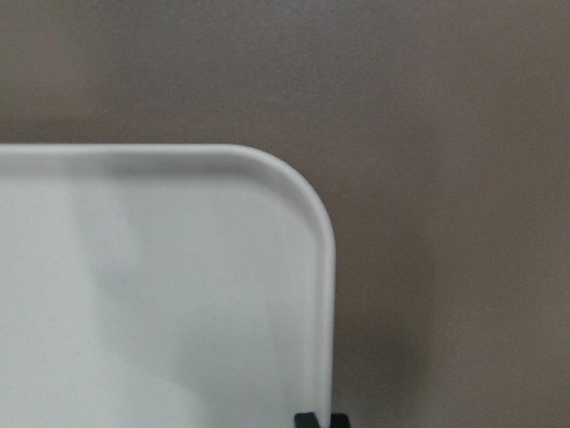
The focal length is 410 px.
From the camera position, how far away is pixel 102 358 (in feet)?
0.50

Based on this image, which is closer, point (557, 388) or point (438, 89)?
point (438, 89)

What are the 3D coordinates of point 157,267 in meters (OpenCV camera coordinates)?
(-0.047, 0.020, 0.150)

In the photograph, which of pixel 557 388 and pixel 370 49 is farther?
pixel 557 388

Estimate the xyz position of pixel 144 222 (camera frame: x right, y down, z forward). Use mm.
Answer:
(-51, 4, 148)

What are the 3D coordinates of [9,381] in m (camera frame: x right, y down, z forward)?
(-0.104, 0.064, 0.154)

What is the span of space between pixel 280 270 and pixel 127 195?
0.06m

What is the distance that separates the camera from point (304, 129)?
14.8 centimetres

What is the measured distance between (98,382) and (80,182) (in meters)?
0.07

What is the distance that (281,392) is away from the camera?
15.8 centimetres

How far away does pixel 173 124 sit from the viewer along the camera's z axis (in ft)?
0.49

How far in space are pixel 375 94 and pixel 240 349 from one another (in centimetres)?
10.6

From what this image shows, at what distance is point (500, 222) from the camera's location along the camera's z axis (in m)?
0.15

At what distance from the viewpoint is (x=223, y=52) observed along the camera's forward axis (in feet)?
0.47

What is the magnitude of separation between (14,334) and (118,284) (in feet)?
0.15

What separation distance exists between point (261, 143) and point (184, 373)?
0.09 m

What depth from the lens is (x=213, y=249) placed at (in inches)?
5.90

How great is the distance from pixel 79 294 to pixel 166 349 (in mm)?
38

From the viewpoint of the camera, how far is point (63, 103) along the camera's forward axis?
5.84 inches

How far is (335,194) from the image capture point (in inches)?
5.97
